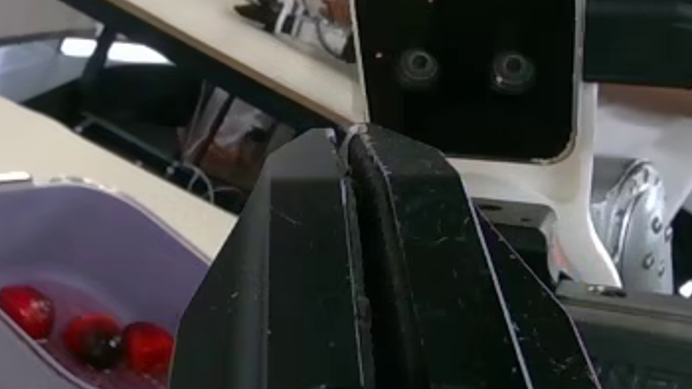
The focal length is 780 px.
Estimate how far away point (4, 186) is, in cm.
36.8
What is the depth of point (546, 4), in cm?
14.0
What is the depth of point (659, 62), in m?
0.14
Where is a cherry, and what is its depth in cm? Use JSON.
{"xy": [22, 303], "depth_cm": 37.0}
